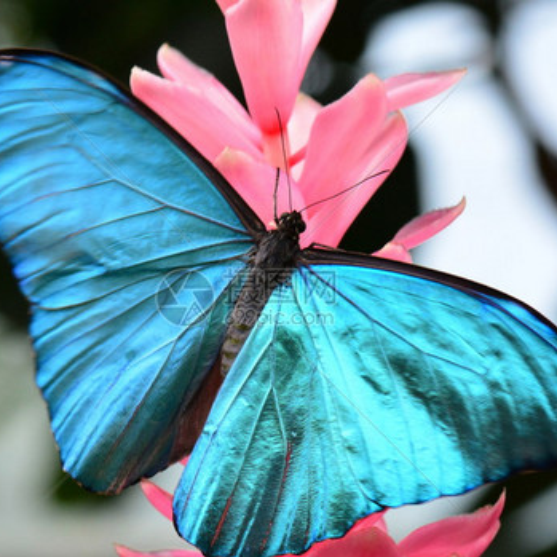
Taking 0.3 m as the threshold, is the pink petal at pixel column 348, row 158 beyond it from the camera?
No
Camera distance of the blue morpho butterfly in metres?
0.206 m
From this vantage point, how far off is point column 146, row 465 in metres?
0.206 m
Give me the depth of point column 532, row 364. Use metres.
0.185 m
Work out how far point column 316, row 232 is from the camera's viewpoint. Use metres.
0.212 m
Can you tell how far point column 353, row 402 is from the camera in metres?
0.195 m
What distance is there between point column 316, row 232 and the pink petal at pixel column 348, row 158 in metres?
0.015 m
